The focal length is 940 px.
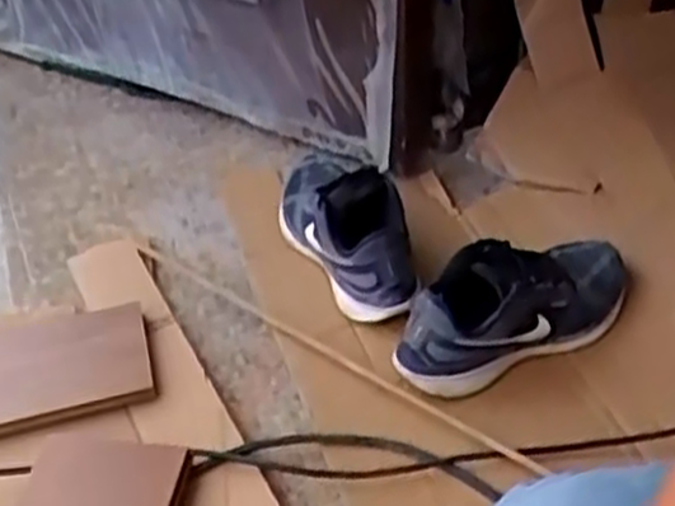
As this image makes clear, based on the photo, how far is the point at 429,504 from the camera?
0.82m

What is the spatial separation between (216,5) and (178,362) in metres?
0.43

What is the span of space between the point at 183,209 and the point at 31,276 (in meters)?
0.19

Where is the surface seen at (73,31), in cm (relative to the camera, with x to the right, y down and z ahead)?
(-37.0, -31.0, 132.9)

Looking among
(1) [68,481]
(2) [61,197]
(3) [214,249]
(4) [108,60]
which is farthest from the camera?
(4) [108,60]

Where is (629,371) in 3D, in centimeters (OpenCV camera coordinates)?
(28.1, 11.4, 89.6)

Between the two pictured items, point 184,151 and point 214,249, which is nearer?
point 214,249

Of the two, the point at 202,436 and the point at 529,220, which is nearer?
the point at 202,436

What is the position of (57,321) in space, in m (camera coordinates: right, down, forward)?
(-0.292, 0.071, 0.994)

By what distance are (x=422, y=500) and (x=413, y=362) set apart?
13.6cm

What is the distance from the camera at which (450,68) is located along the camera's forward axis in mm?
1121

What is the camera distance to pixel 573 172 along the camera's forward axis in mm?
1122

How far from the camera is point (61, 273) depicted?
107.9cm

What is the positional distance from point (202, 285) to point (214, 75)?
0.30 meters

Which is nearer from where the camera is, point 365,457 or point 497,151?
point 365,457

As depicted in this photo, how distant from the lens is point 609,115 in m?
1.12

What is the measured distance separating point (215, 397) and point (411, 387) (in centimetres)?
19.0

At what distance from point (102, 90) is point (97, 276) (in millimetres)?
412

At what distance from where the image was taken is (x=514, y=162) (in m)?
1.10

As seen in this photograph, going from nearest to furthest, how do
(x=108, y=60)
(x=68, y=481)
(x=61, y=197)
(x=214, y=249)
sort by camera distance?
1. (x=68, y=481)
2. (x=214, y=249)
3. (x=61, y=197)
4. (x=108, y=60)

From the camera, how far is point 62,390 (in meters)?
0.90

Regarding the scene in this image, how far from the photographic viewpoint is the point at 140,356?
93.2 cm

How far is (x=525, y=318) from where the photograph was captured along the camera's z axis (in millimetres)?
881
